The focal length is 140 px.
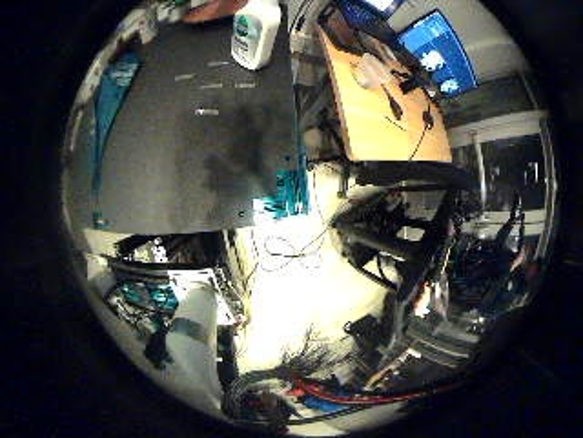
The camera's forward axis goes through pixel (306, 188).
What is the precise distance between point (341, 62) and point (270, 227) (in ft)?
3.48

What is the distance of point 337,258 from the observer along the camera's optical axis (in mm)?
1224

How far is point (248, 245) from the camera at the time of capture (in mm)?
928

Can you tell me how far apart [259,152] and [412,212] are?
2.17 meters

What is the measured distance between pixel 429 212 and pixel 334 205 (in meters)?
1.42

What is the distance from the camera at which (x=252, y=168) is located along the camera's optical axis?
8.96 inches

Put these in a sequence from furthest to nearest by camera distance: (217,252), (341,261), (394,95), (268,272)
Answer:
(341,261)
(268,272)
(217,252)
(394,95)

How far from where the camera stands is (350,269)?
1.29 meters

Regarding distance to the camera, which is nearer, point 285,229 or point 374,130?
point 374,130

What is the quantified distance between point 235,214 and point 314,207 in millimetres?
966

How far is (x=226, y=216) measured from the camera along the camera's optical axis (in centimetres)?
20.5

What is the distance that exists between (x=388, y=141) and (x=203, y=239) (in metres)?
0.90

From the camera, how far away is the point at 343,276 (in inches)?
48.98

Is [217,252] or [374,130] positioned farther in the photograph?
[217,252]

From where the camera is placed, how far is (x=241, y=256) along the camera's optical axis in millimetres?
894

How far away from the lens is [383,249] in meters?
0.61

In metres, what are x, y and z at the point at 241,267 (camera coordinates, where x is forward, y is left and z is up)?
(0.883, 0.540, -0.643)

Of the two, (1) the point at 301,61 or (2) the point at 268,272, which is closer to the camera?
(1) the point at 301,61

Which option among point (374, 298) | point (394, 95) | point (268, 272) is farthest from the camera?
point (374, 298)

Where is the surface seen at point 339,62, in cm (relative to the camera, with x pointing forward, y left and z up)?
(35.0, -9.6, 40.3)

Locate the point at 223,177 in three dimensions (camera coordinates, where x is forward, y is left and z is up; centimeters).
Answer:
(20.7, 14.9, 1.1)

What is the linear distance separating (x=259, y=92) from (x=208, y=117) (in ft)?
0.37

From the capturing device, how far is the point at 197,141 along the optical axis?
18.9 cm
